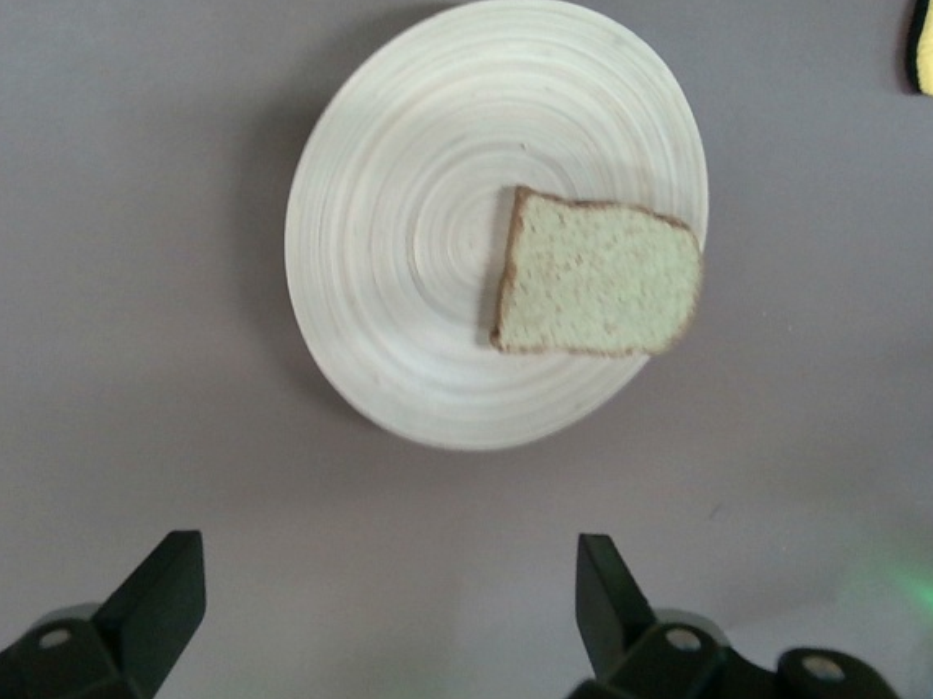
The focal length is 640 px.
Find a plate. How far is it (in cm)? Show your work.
Pixel: (425, 244)
Edges: (390, 429), (592, 12)
Apparent size = √((592 - 390)² + (429 - 12)²) = 463 px
Physical size ≈ 30.2 cm
Distance from the camera = focal length · physical size / apparent size = 640 · 30.2 / 463 = 41.7 cm
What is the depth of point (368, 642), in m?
0.558
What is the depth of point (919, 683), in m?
0.940
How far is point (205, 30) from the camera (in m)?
0.357
